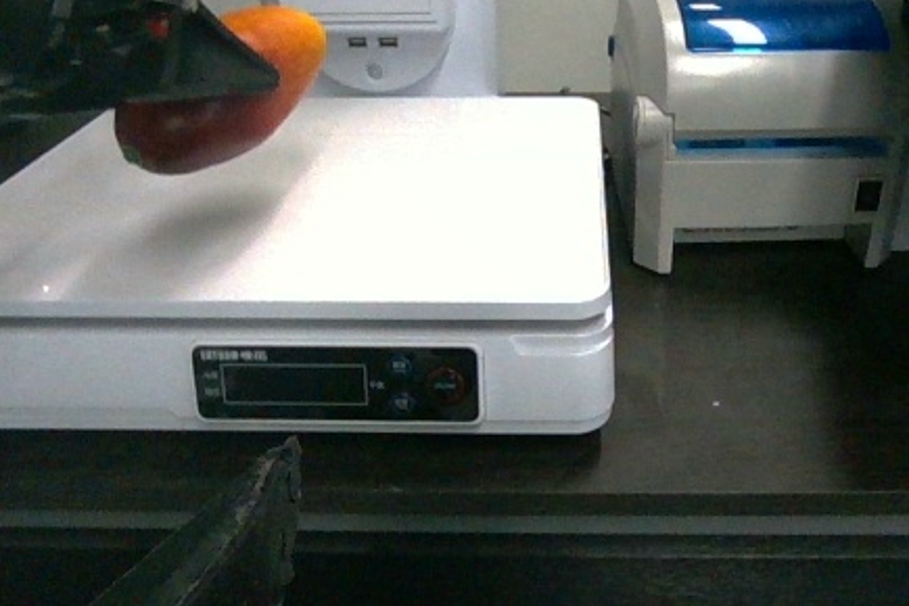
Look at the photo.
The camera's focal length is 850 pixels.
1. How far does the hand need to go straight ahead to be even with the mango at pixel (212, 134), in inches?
approximately 11.2 in
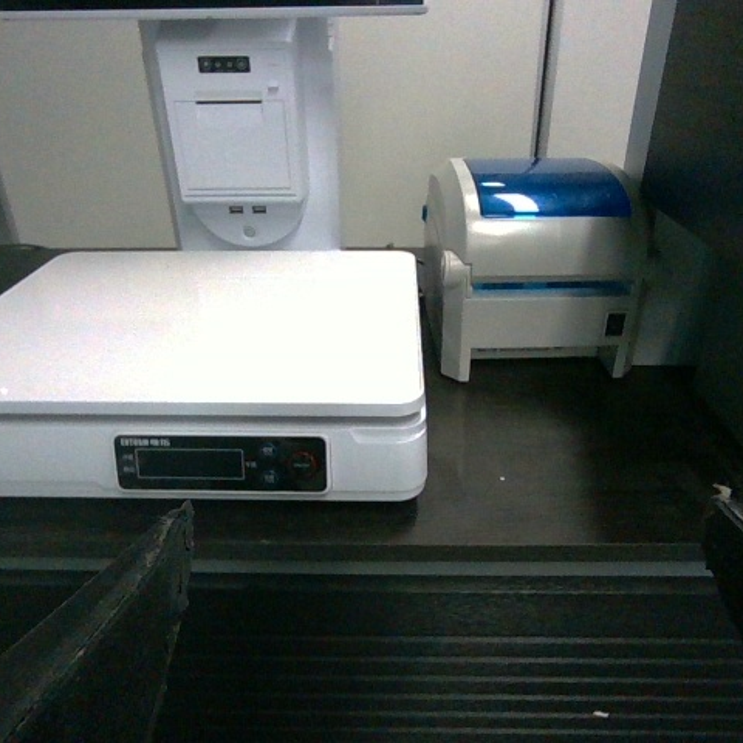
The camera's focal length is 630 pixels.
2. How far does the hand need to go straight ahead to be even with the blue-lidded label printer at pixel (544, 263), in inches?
approximately 16.3 in
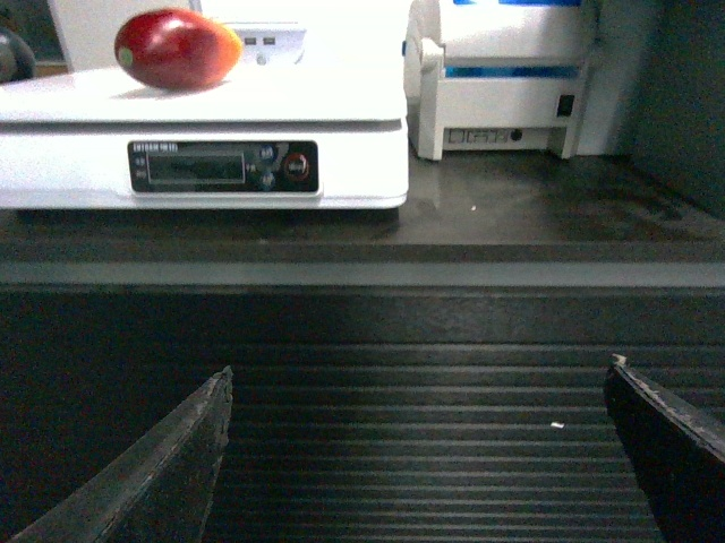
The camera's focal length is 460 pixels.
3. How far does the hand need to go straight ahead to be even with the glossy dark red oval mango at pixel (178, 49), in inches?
approximately 11.4 in
